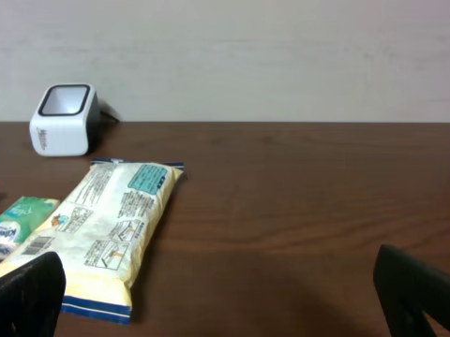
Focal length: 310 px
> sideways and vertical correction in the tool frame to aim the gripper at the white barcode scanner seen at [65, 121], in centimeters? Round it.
left by 23 centimeters; down by 6 centimeters
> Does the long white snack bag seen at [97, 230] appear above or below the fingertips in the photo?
above
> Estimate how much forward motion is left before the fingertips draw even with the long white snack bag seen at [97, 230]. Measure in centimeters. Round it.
17 centimeters
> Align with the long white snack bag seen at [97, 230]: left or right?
left
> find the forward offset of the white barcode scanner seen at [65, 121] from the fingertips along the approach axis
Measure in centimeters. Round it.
38 centimeters
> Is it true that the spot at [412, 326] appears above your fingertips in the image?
no
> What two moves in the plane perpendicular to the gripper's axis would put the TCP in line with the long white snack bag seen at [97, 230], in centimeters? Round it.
left by 11 centimeters; down by 11 centimeters
